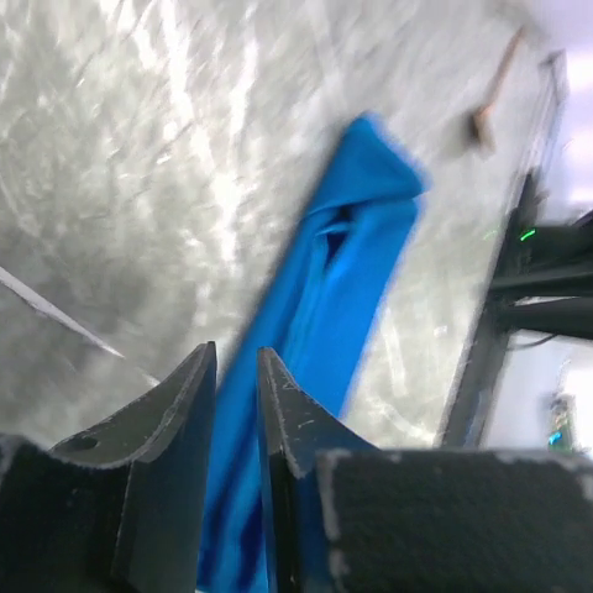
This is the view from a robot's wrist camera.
Question: How much more forward travel do the fingers need to be level with the blue cloth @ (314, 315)?
Answer: 65 millimetres

Question: Should the TCP slide left or right to align with the blue cloth?
Answer: right

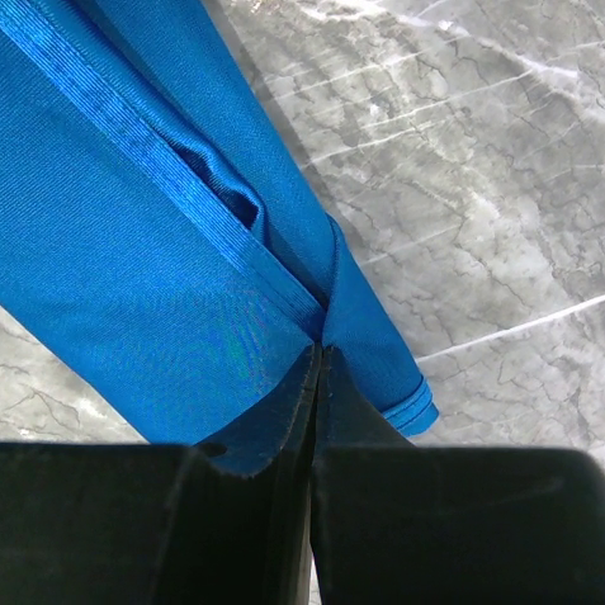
Question: How much more forward travel do the fingers need to be level with the blue cloth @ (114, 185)?
Answer: 21 millimetres

Question: Should the TCP slide left or right to align with the blue cloth?
Answer: left

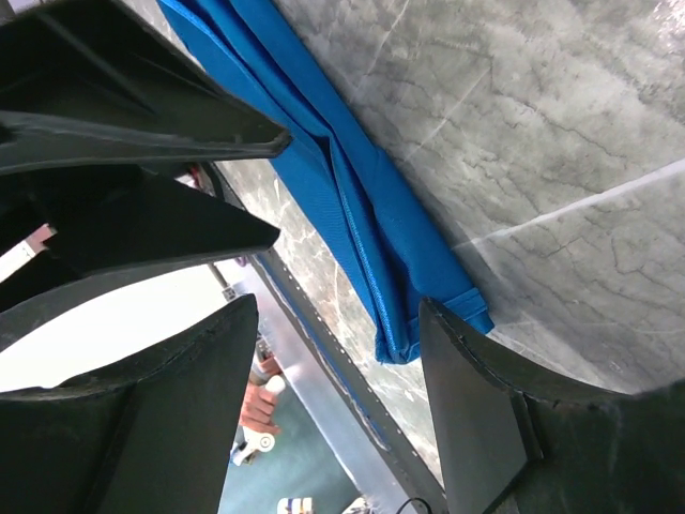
Question: How much more forward travel do the fingers need to be level with the blue cloth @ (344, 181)?
Answer: 53 millimetres

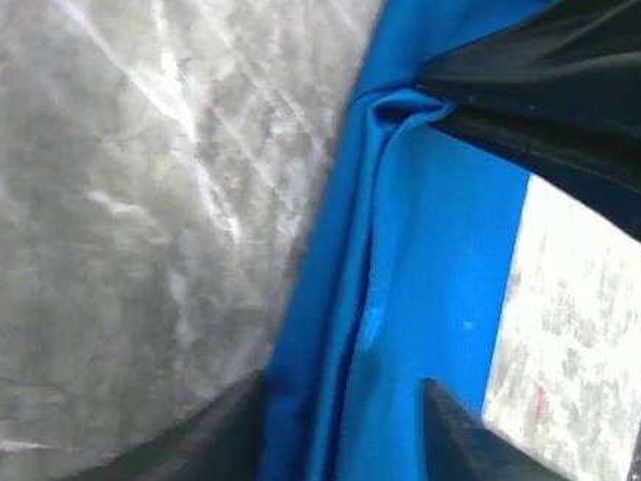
Question: How much more forward travel do the fingers need to be level with the blue cloth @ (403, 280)?
Answer: 43 millimetres

